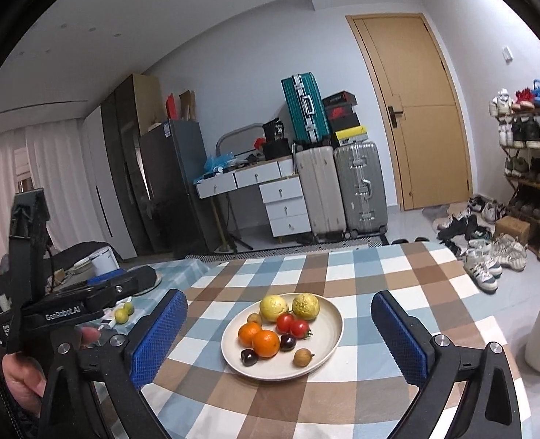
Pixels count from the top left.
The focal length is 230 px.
Operator: Can you tell how far the cream plate at pixel (x=329, y=317) is from the camera?
Robot: 1.1 feet.
Operator: The spot at pixel (x=224, y=80) is how far from the camera?
Robot: 7.1 feet.
Operator: What's the distance between the cream plate at pixel (x=329, y=317) and the spot at pixel (x=129, y=145)?
Robot: 9.2 feet.
Operator: For the log: distance between the spot at pixel (x=195, y=227) and the spot at pixel (x=265, y=80)?
Robot: 5.6 feet.
Operator: Judging from the image, how far is the spot at pixel (x=110, y=250) from the spot at pixel (x=436, y=231)?
Robot: 7.3 feet.
Operator: Work out how far the spot at pixel (x=195, y=227) is from the camera's viewpoint.
Robot: 7.1 feet.
Operator: At what distance from the camera does the spot at pixel (x=436, y=231) appear?
Robot: 4.6 feet.
Operator: Am I right that the spot at pixel (x=184, y=133) is closer to the camera than the spot at pixel (x=110, y=250), or not?
Robot: No.
